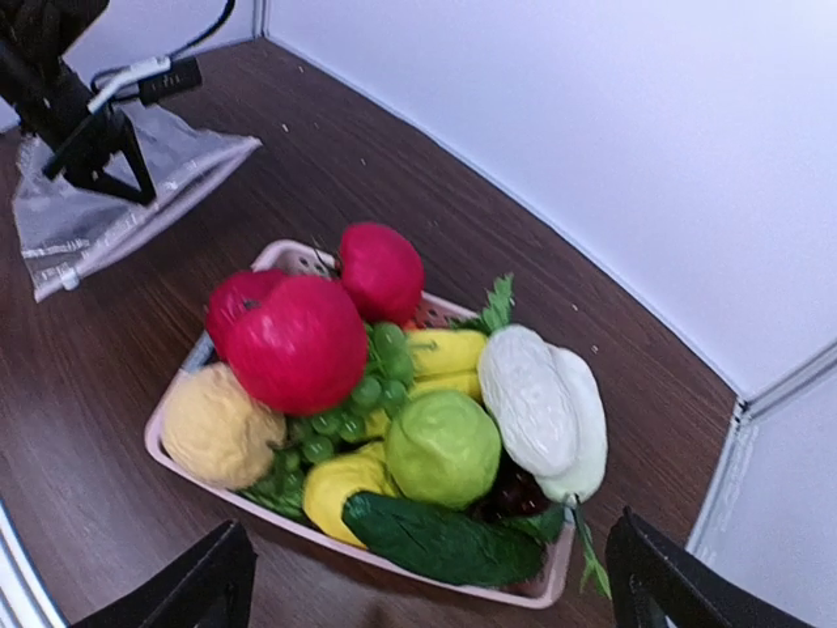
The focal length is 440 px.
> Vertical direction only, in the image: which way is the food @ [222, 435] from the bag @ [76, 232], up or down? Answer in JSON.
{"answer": "down"}
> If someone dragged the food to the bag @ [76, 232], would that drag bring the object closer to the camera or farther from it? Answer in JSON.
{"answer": "farther"}
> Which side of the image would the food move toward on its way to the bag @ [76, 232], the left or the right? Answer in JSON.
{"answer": "left"}
